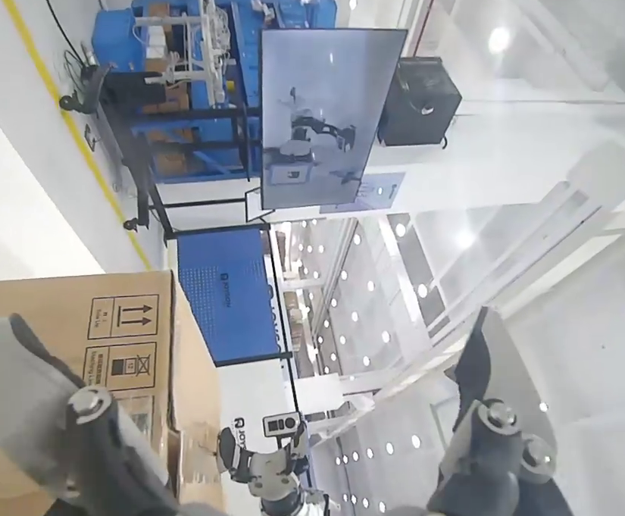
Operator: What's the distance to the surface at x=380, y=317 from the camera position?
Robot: 618.8 centimeters
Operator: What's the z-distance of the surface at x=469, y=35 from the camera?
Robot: 473.7 centimeters
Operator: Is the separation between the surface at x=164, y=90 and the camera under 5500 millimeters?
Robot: Yes
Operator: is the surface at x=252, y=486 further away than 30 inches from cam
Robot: No
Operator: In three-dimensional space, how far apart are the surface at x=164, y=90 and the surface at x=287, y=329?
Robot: 230.5 centimeters
